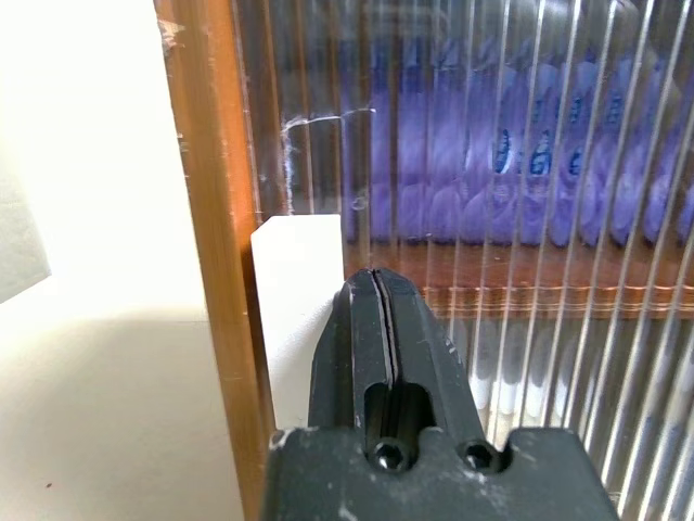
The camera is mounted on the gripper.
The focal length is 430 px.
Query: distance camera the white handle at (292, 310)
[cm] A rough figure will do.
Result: Approximately 10 centimeters.
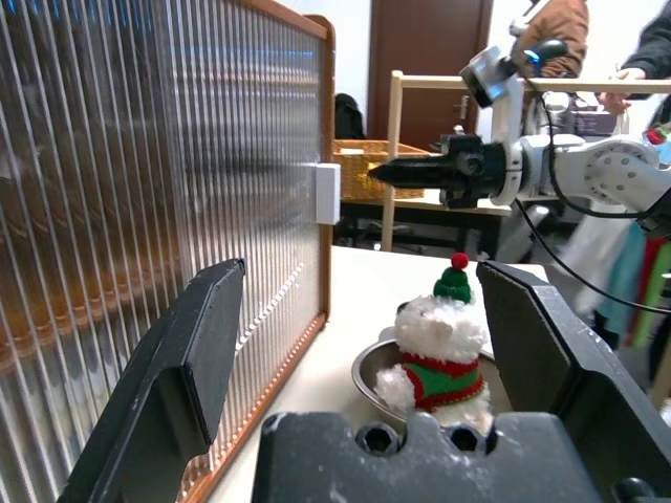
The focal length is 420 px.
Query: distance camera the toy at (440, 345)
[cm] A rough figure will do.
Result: Approximately 32 centimeters.
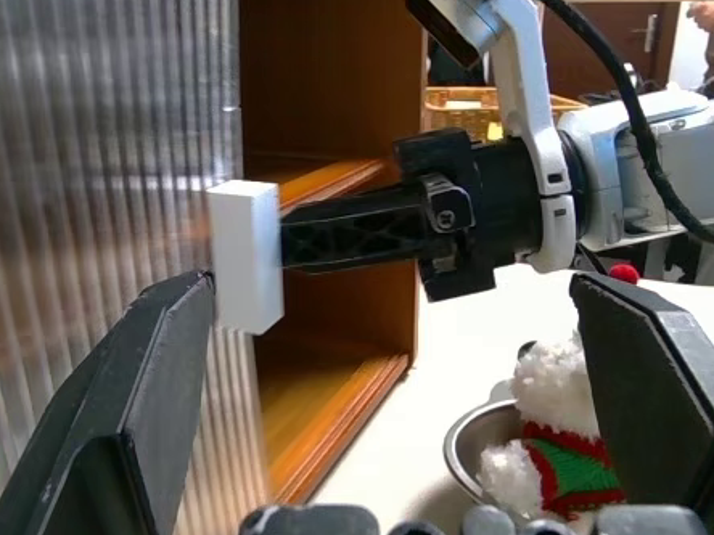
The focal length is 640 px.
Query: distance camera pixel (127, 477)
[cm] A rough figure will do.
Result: Approximately 7 centimeters.
